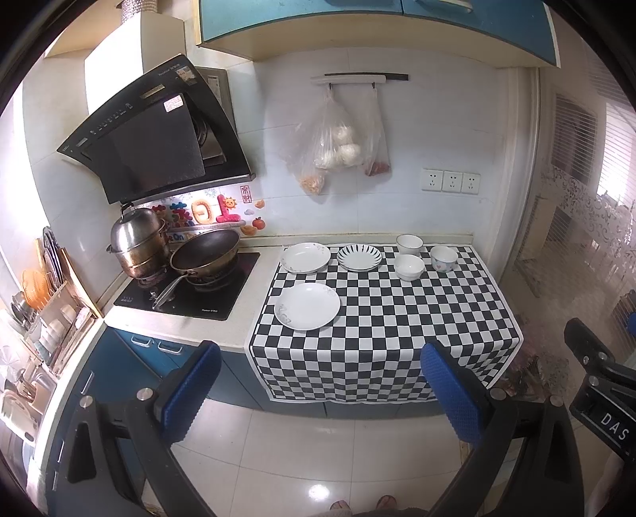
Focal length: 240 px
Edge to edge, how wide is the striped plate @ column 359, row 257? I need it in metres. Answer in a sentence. The estimated width of the striped plate @ column 359, row 257 is 0.201 m.
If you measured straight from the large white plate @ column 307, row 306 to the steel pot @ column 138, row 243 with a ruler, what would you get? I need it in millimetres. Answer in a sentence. Measured in 3D, the distance from the large white plate @ column 307, row 306 to the steel pot @ column 138, row 243 is 822 mm.
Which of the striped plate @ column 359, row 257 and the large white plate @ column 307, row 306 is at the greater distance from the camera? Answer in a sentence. In this photo, of the striped plate @ column 359, row 257 and the large white plate @ column 307, row 306, the more distant one is the striped plate.
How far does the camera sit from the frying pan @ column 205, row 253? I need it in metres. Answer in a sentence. The frying pan @ column 205, row 253 appears at a camera distance of 1.044 m.
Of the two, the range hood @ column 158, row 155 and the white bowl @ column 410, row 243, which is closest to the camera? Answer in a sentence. Out of the range hood @ column 158, row 155 and the white bowl @ column 410, row 243, closest to the camera is the range hood.
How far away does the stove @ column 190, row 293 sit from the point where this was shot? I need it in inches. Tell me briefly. The depth of the stove @ column 190, row 293 is 39.2 in.
